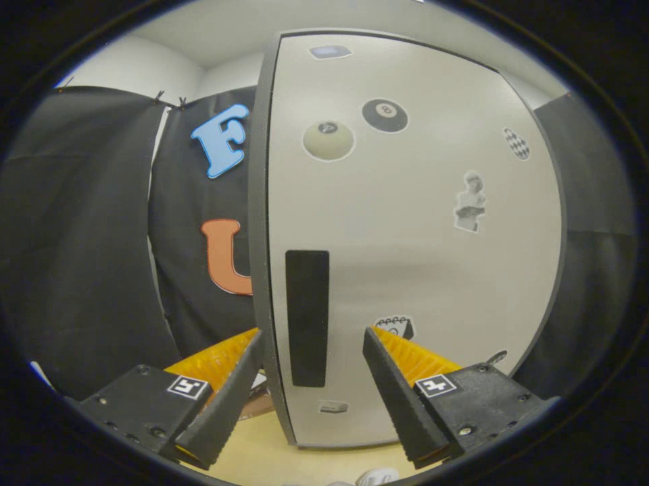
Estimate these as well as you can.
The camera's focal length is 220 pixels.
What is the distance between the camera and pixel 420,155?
7.0 inches
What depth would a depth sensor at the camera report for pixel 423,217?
7.3 inches
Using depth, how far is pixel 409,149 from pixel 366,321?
7.5 inches
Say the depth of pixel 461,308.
7.4 inches
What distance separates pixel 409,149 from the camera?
7.0 inches
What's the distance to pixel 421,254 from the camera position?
7.4 inches
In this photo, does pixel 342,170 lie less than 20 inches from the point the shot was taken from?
Yes
